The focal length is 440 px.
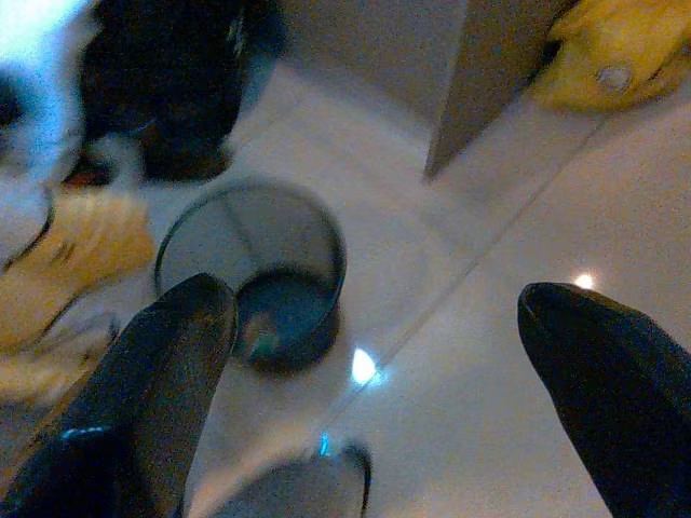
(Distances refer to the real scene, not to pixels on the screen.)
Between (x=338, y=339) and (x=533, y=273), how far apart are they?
37.4 cm

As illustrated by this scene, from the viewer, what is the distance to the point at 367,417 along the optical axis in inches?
27.81

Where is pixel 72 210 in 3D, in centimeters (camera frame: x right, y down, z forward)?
(-24.8, -4.1, 39.7)

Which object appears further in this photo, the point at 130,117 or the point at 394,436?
the point at 130,117

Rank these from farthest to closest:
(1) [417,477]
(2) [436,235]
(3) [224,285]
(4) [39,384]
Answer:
(2) [436,235], (1) [417,477], (4) [39,384], (3) [224,285]

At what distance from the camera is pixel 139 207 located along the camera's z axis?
45.2cm

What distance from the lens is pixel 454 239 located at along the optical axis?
83.2 centimetres

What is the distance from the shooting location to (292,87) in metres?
0.993

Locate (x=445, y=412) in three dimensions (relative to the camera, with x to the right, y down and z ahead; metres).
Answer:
(0.160, 0.252, 0.699)

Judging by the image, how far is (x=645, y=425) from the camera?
0.065 m

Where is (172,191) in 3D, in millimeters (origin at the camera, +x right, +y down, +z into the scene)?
(-358, -132, 901)

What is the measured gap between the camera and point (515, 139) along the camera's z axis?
0.913m

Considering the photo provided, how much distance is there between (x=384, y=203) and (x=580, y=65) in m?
0.445

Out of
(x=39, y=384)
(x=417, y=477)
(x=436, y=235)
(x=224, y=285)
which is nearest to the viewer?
(x=224, y=285)

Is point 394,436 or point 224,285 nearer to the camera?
point 224,285

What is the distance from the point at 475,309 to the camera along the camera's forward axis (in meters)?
0.774

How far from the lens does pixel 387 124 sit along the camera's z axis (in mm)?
928

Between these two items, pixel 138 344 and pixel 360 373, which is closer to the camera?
pixel 138 344

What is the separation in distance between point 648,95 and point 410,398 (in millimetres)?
762

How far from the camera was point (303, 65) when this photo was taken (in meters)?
0.995

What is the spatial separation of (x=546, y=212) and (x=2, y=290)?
2.744 feet

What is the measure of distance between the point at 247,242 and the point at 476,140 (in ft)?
1.719

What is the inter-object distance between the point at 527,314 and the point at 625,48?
0.865 meters
